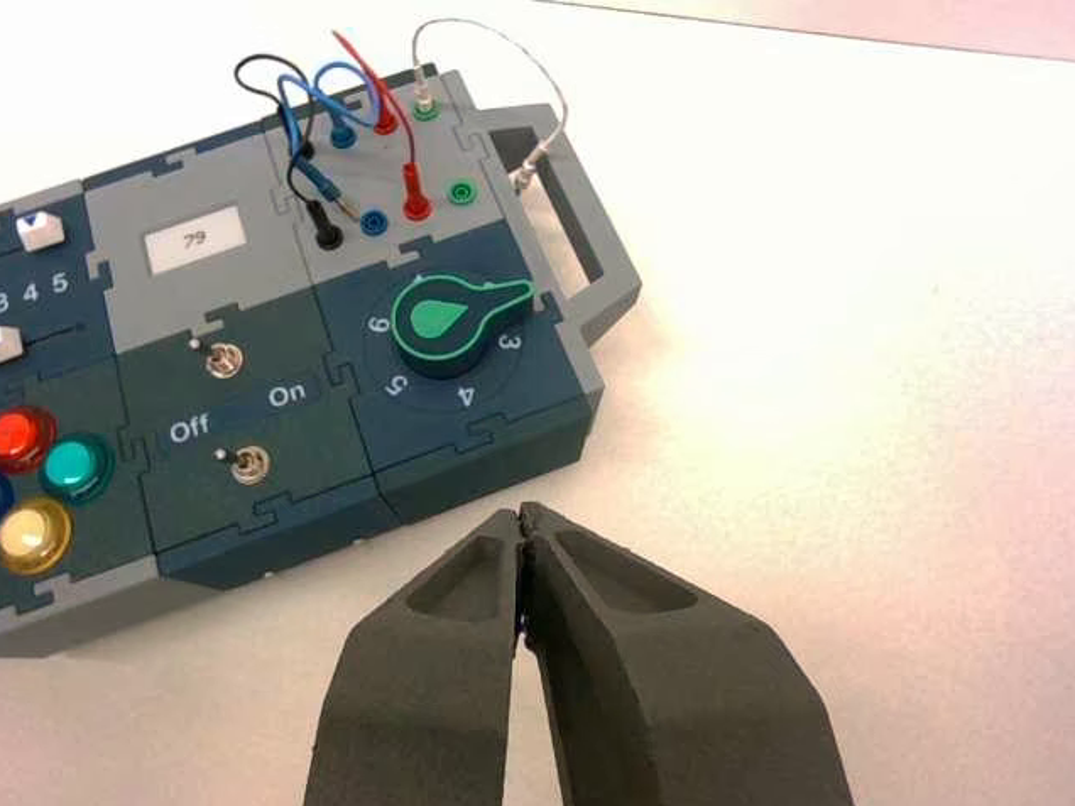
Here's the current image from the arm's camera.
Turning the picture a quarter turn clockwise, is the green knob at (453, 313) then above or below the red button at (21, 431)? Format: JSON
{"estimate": "below"}
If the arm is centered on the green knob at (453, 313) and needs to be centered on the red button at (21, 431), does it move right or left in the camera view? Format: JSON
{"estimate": "left"}
